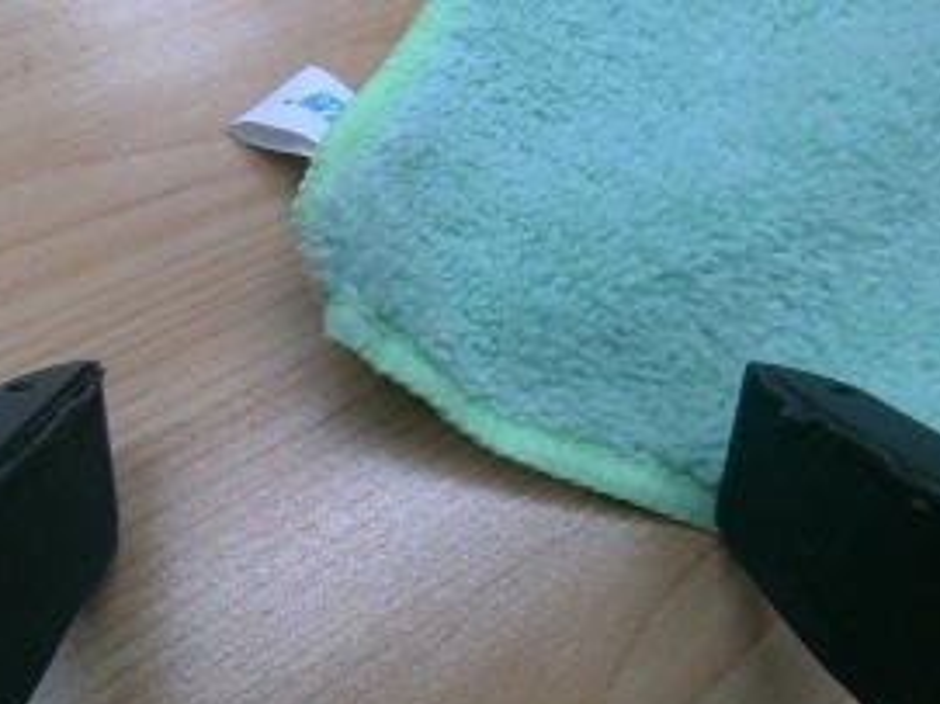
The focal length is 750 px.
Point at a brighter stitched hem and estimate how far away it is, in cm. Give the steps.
Position in the image: (612, 473)
Edges: (328, 321), (711, 530)
Span in the image = sqrt((711 - 328)**2 + (530 - 321)**2) = 436 px
Real span ~ 5.9 cm
Distance = focal length * real span / span in the image = 750 * 5.9 / 436 = 10.1 cm
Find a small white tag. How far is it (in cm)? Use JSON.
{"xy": [286, 126], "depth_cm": 12.3}
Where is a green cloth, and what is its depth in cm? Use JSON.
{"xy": [639, 195], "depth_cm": 10.7}
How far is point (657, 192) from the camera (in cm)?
10.7
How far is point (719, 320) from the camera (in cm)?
9.7
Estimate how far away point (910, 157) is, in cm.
11.1
